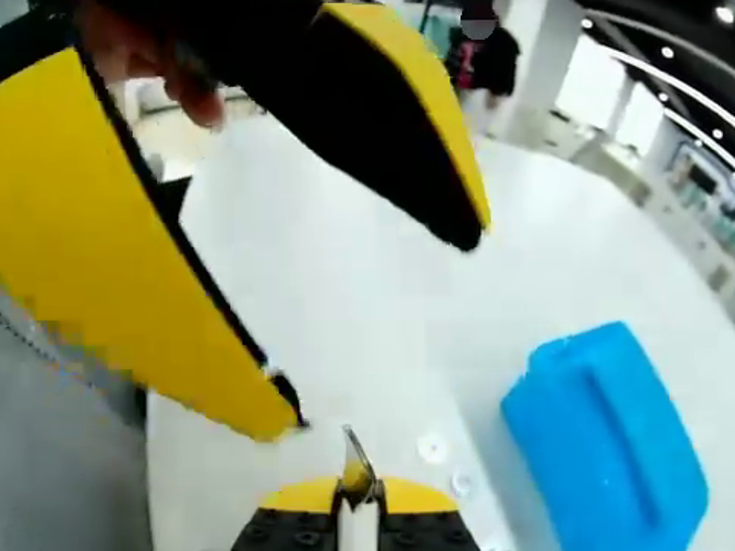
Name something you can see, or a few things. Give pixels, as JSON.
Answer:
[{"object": "tweezers", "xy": [359, 464]}]

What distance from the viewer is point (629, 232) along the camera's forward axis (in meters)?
0.518

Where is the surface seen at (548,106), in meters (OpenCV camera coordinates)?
(2.105, -2.066, 3.006)

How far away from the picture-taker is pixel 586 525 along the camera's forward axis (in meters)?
0.101

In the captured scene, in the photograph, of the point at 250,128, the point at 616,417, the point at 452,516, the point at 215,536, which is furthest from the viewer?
the point at 250,128

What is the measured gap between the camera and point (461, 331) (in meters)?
0.228

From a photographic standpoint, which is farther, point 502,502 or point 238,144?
point 238,144

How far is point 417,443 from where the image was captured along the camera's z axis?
0.526 ft

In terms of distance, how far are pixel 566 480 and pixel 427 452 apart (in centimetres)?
8.2

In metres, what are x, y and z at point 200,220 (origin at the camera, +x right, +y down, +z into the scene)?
(-0.158, -0.057, 0.278)

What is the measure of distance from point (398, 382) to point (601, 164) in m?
3.237

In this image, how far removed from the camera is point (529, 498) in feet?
0.458

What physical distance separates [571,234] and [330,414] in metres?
0.427

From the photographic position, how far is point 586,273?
13.25 inches

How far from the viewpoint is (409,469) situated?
0.487 feet

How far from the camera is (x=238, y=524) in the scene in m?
0.111

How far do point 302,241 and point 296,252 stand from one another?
0.62 inches

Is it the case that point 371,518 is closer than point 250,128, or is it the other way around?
point 371,518
